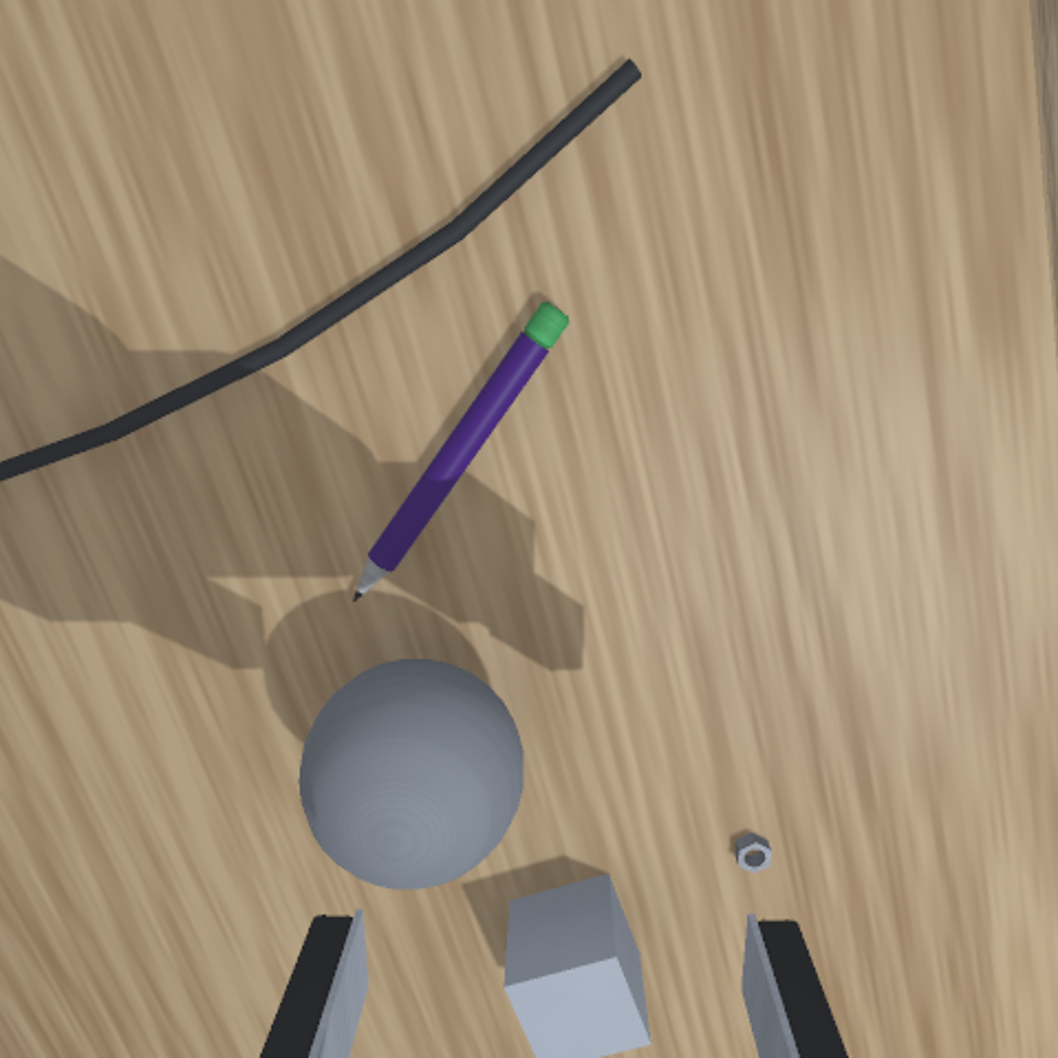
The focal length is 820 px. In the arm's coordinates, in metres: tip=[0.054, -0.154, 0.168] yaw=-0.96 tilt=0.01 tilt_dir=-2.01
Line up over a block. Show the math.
Block: pixel (576, 973)
Going straight down, the gripper lands at: (554, 718)
Offset right in the image ≈ 0.006 m
Offset up in the image ≈ -0.059 m
Image right, in the arm's axes = (cos(yaw), sin(yaw)) = (cos(-0.96), sin(-0.96)) = (0.574, -0.819)
Image up, in the arm's axes = (-sin(yaw), cos(yaw)) = (0.819, 0.574)
Move = offset right · image right + offset up · image up = 0.006 · (0.574, -0.819) + (-0.059) · (0.819, 0.574) = (-0.045, -0.039) m
New position = tip + move = (0.054, -0.154) + (-0.045, -0.039) = (0.009, -0.193) m
Length of the move = √((-0.045)² + (-0.039)²) = 0.060 m
Lined up before the move (within 0.02 m)? 0.060 ≥ 0.02, so no
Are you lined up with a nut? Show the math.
Nut: pixel (752, 860)
Going straight down, the gripper lands at: (554, 718)
Offset right in the image ≈ 0.061 m
Offset up in the image ≈ -0.047 m
Image right, in the arm's axes = (cos(yaw), sin(yaw)) = (cos(-0.96), sin(-0.96)) = (0.574, -0.819)
Image up, in the arm's axes = (-sin(yaw), cos(yaw)) = (0.819, 0.574)
Move = offset right · image right + offset up · image up = 0.061 · (0.574, -0.819) + (-0.047) · (0.819, 0.574) = (-0.003, -0.077) m
New position = tip + move = (0.054, -0.154) + (-0.003, -0.077) = (0.051, -0.231) m
Length of the move = √((-0.003)² + (-0.077)²) = 0.077 m
Lined up (within 0.02 m)? 0.077 ≥ 0.02, so no
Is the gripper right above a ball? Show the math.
Ball: pixel (411, 774)
Going straight down, the gripper lands at: (554, 718)
Offset right in the image ≈ -0.032 m
Offset up in the image ≈ 0.017 m (as if seen from straight overhead; perspective puts the point's pixel below the landing spot)
Image right, in the arm's axes = (cos(yaw), sin(yaw)) = (cos(-0.96), sin(-0.96)) = (0.574, -0.819)
Image up, in the arm's axes = (-sin(yaw), cos(yaw)) = (0.819, 0.574)
Move = offset right · image right + offset up · image up = -0.032 · (0.574, -0.819) + 0.017 · (0.819, 0.574) = (-0.004, 0.036) m
New position = tip + move = (0.054, -0.154) + (-0.004, 0.036) = (0.050, -0.118) m
Length of the move = √((-0.004)² + 0.036²) = 0.036 m
Lined up (within 0.02 m)? 0.036 ≥ 0.02, so no
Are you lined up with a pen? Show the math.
Pen: pixel (463, 444)
Going straight down, the gripper lands at: (554, 718)
Offset right in the image ≈ -0.023 m
Offset up in the image ≈ 0.083 m
Image right, in the arm's axes = (cos(yaw), sin(yaw)) = (cos(-0.96), sin(-0.96)) = (0.574, -0.819)
Image up, in the arm's axes = (-sin(yaw), cos(yaw)) = (0.819, 0.574)
Move = offset right · image right + offset up · image up = -0.023 · (0.574, -0.819) + 0.083 · (0.819, 0.574) = (0.055, 0.066) m
New position = tip + move = (0.054, -0.154) + (0.055, 0.066) = (0.109, -0.088) m
Length of the move = √(0.055² + 0.066²) = 0.086 m
Lined up (within 0.02 m)? 0.086 ≥ 0.02, so no
